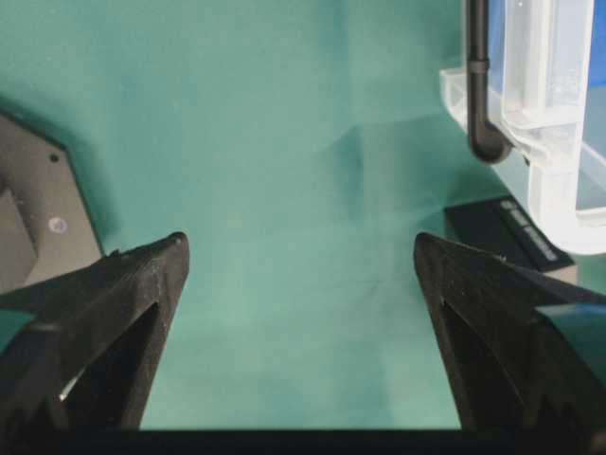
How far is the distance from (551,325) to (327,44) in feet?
0.96

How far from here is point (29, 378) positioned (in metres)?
0.09

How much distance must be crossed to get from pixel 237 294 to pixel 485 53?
9.87 inches

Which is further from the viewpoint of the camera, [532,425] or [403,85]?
[403,85]

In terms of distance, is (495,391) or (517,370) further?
(495,391)

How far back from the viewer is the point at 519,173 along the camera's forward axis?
0.28 metres

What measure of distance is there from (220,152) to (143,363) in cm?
26.7

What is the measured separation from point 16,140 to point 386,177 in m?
0.23

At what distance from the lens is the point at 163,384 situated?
0.48m

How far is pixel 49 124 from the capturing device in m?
0.38

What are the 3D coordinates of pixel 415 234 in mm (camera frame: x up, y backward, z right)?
(-8, -427, 87)

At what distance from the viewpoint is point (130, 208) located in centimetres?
40.6

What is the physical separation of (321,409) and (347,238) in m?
0.17

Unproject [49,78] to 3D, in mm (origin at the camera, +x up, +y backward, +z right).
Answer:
(87, -363, -147)

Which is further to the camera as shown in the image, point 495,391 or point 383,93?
point 383,93

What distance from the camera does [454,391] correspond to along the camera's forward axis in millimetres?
131

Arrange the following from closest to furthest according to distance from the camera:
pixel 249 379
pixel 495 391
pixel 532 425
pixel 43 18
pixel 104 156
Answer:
pixel 532 425 < pixel 495 391 < pixel 43 18 < pixel 104 156 < pixel 249 379

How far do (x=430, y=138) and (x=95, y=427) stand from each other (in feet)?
1.04

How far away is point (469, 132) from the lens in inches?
11.47

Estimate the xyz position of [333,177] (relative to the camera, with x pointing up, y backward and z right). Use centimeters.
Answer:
(3.0, -40.3, 2.7)

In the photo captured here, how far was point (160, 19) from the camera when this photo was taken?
0.35 metres

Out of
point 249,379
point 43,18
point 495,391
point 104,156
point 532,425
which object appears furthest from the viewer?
point 249,379

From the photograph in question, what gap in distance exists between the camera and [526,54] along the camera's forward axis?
0.21 m
